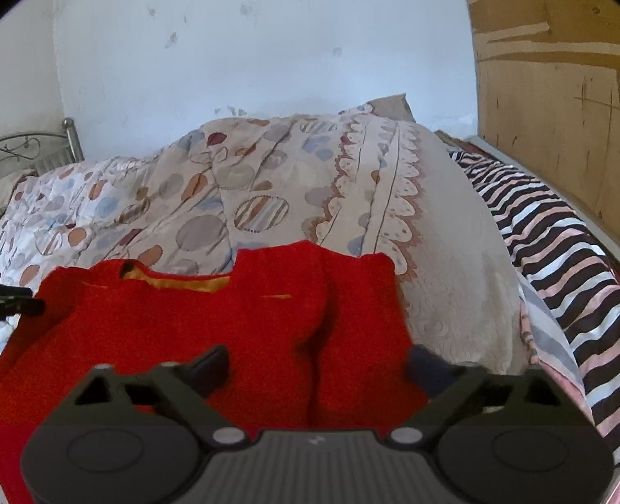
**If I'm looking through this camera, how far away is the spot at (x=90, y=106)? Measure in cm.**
136.0 centimetres.

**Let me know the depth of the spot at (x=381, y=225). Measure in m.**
0.340 metres.

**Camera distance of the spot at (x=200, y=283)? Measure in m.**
0.296 metres.

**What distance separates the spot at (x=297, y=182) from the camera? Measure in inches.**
18.5 inches.

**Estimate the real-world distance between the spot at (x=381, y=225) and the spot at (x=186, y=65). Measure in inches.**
57.0 inches.

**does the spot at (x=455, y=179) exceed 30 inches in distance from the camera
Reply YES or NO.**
NO.

